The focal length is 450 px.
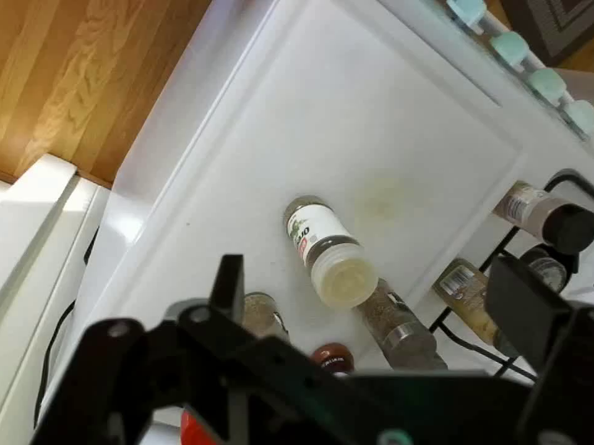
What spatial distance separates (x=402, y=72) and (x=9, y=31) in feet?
3.762

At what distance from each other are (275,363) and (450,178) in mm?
387

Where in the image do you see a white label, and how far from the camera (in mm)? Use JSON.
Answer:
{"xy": [316, 228], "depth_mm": 349}

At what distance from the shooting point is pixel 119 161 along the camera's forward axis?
131.4cm

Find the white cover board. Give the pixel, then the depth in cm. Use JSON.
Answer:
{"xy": [250, 167], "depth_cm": 38.2}

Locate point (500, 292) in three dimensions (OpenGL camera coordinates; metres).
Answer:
(0.067, -0.023, -0.153)

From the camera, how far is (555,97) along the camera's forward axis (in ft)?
1.703

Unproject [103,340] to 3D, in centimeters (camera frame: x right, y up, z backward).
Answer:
(-4.4, -2.7, -10.1)

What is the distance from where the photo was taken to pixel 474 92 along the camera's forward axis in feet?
1.341

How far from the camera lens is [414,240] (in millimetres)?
457

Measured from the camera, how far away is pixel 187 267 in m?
0.404

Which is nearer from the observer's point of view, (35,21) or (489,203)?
(489,203)

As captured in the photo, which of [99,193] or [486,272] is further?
[99,193]

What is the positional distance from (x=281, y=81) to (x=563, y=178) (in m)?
0.361

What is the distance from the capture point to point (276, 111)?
1.210ft

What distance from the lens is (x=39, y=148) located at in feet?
4.072

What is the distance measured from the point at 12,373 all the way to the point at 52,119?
0.862 meters

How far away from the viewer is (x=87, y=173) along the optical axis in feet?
4.278

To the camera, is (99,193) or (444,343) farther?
(99,193)
